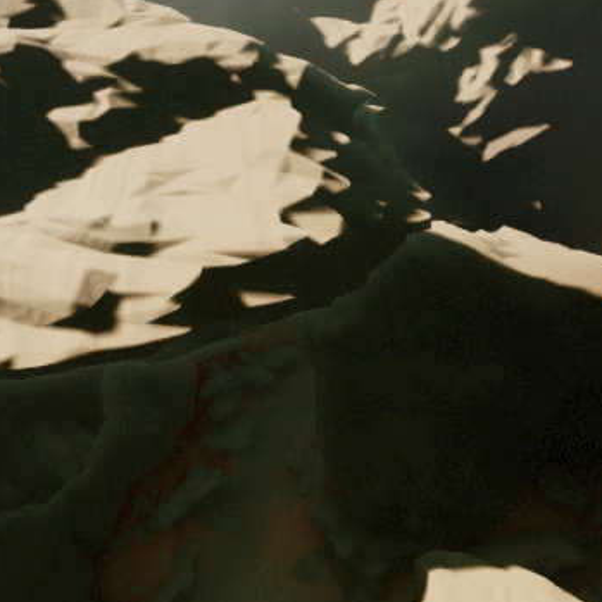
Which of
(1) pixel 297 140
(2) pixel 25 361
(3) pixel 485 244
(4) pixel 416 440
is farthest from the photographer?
(3) pixel 485 244

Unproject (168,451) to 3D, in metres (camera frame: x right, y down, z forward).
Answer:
(-6.78, 7.34, 30.05)

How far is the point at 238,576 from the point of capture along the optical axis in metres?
24.2

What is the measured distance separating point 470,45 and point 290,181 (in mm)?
48062

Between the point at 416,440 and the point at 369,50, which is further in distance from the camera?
the point at 369,50

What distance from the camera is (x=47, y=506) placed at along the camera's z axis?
2072 centimetres

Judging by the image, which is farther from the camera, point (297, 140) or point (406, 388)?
point (406, 388)

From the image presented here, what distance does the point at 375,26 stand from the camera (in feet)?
177

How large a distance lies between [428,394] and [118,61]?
1671 centimetres

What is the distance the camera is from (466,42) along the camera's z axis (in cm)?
5192

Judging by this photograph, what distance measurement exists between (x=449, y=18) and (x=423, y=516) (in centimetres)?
4743

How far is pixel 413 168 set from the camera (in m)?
50.6

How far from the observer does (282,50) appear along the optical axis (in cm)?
5492

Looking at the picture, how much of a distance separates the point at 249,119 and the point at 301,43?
4478 cm

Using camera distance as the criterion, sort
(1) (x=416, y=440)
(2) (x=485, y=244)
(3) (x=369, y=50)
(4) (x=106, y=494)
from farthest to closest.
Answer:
(3) (x=369, y=50), (2) (x=485, y=244), (4) (x=106, y=494), (1) (x=416, y=440)

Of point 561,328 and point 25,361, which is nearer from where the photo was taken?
point 25,361

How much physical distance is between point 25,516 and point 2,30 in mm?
15706

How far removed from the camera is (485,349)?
2333 cm

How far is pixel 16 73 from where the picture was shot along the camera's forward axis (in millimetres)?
15180

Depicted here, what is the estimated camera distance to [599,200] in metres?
54.4

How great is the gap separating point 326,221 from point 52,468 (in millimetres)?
10136

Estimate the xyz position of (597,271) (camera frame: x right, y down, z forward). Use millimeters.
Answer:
(12948, -1431, 24315)

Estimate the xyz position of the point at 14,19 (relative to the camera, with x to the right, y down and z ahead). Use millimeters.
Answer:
(-9297, -9102, 16479)
